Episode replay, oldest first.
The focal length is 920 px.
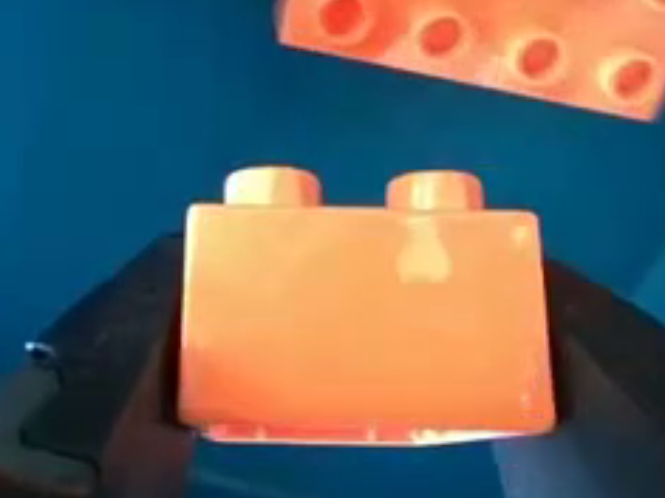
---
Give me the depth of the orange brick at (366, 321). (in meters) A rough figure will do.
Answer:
0.08 m from the camera.
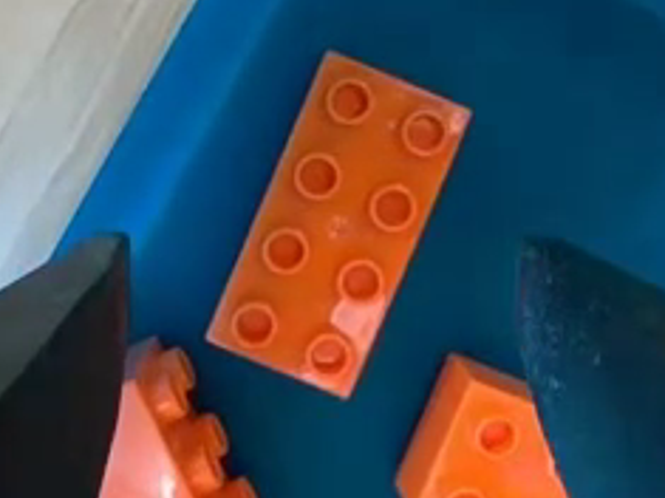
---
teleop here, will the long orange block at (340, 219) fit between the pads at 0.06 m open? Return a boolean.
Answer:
True
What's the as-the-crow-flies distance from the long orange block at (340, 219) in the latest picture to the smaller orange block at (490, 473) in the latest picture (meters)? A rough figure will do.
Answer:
I'd say 0.06 m.
